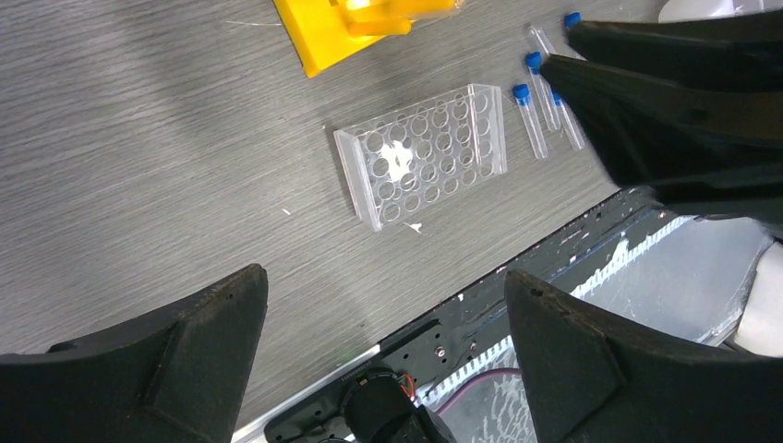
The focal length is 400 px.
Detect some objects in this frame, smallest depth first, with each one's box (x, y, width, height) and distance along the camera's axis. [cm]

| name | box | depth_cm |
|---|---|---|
| yellow plastic object | [274, 0, 188, 78] | 25.7 |
| blue-capped test tube | [512, 84, 36, 76] | 36.6 |

